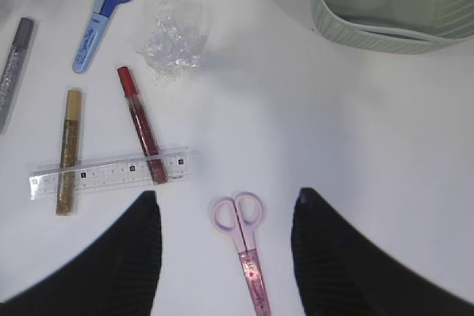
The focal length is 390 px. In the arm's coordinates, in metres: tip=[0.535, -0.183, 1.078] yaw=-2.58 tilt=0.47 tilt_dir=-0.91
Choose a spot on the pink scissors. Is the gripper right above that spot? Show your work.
Pink scissors: pixel (244, 249)
Spot straight below the gripper: (233, 155)
Offset right in the picture ≈ 0.011 m
Offset up in the picture ≈ -0.093 m
Picture right, in the arm's axes = (cos(yaw), sin(yaw)) = (cos(-2.58), sin(-2.58)) = (-0.846, -0.533)
Picture up, in the arm's axes = (-sin(yaw), cos(yaw)) = (0.533, -0.846)
Move = offset right * picture right + offset up * picture up = 0.011 * (-0.846, -0.533) + (-0.093) * (0.533, -0.846) = (-0.059, 0.073) m
Target = tip + move = (0.535, -0.183) + (-0.059, 0.073) = (0.476, -0.110) m
Distance to move = sqrt((-0.059)^2 + 0.073^2) = 0.094 m
Lined up (within 0.02 m)? 0.094 >= 0.02, so no
